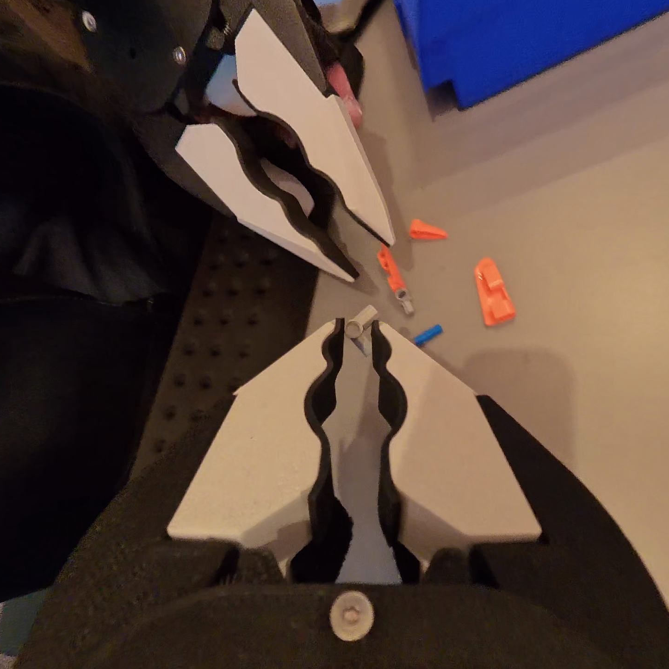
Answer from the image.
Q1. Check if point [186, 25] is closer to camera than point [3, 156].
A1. yes

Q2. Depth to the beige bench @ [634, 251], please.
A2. 6.7 in, roughly.

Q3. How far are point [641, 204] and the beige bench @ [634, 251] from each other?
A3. Straight line: 1.0 in.

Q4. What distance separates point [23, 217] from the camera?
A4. Roughly 10.5 in.

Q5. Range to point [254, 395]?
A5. 3.7 in or so.

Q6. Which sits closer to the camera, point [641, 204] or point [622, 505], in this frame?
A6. Point [622, 505] is in front.

